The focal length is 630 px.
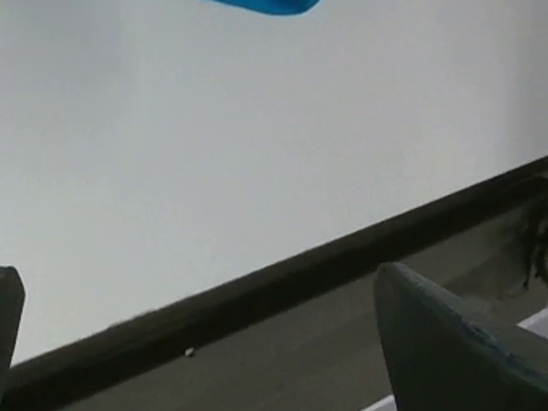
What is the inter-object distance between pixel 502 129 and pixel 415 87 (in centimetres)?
9.4

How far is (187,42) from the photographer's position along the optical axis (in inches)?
10.79

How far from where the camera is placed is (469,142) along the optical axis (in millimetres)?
414

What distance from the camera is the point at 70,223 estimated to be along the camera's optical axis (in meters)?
0.277

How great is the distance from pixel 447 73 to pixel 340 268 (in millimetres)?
131

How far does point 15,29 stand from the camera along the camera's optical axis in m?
0.230

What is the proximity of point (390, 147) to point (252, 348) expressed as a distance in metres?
0.144

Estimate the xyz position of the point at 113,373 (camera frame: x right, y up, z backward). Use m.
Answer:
(-0.086, -0.090, -0.329)

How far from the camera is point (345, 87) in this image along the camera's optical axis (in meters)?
0.336

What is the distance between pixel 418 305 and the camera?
12.5 centimetres

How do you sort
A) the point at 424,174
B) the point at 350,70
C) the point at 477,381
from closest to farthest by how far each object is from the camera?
the point at 477,381, the point at 350,70, the point at 424,174

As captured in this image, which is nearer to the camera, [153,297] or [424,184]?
[153,297]

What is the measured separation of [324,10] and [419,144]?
0.116m

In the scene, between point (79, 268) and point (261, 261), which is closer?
point (79, 268)

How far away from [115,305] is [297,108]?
13.6 centimetres

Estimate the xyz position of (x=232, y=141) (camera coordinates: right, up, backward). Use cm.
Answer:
(-2.1, 3.2, -31.0)

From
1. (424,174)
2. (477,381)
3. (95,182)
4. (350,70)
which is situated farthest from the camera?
(424,174)

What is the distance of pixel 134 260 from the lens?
30.6cm

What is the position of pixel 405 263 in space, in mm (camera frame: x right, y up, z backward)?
(85, -38, -425)

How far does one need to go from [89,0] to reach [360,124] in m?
0.168

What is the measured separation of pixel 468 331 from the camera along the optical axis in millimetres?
106

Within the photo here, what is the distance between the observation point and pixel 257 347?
378 mm

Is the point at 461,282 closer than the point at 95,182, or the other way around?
the point at 95,182
